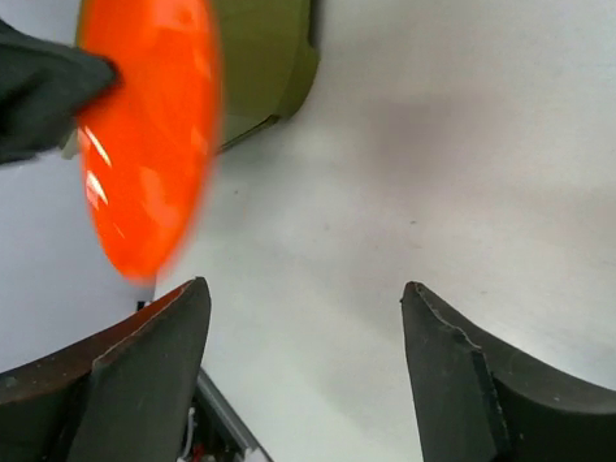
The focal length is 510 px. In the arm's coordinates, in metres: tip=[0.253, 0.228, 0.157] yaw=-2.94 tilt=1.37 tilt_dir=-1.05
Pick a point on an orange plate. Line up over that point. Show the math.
Orange plate: pixel (146, 137)
Going straight down, the gripper lands at: (581, 327)
Offset right in the image ≈ -0.093 m
Offset up in the image ≈ 0.083 m
Image right, in the arm's axes = (cos(yaw), sin(yaw)) = (cos(-2.94), sin(-2.94)) = (-0.980, -0.200)
Image up, in the arm's axes = (-sin(yaw), cos(yaw)) = (0.200, -0.980)
Move = offset right × image right + offset up × image up = -0.093 × (-0.980, -0.200) + 0.083 × (0.200, -0.980) = (0.108, -0.063) m
New position = tip + move = (0.253, 0.228) + (0.108, -0.063) = (0.361, 0.165) m
Length of the move = √(0.108² + (-0.063)²) = 0.125 m
Lined up already (within 0.02 m)? 0.125 ≥ 0.02, so no
